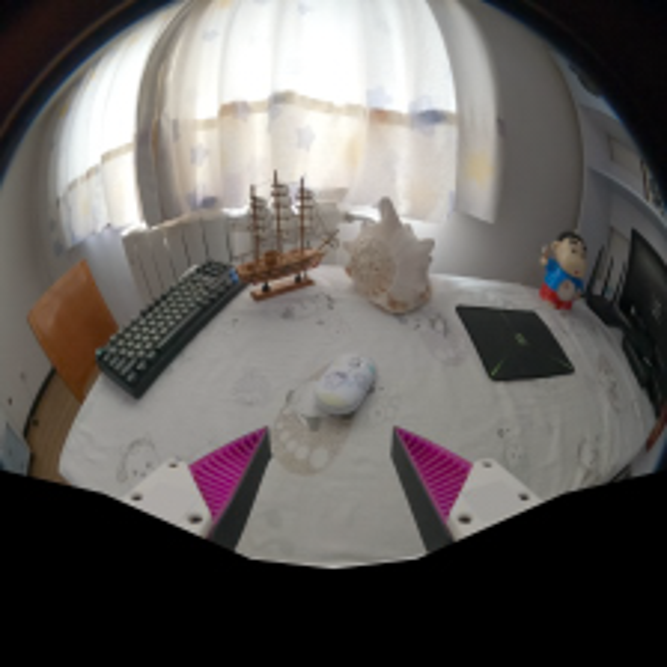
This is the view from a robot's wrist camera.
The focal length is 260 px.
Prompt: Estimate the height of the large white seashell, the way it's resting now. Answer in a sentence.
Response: I'd say 14.6 centimeters.

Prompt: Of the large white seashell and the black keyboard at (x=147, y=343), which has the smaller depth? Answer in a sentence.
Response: It looks like the black keyboard is nearer.

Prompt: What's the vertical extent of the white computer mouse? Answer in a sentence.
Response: It stands 2.6 centimeters high.

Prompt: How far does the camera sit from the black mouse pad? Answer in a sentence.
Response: That's 40.5 centimeters.

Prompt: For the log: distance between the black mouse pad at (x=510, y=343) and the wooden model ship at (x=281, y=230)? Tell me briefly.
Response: About 47.2 centimeters.

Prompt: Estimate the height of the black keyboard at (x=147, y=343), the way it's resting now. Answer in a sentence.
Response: I'd say 4.4 centimeters.

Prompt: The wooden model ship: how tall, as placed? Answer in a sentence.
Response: It's 19.4 centimeters tall.

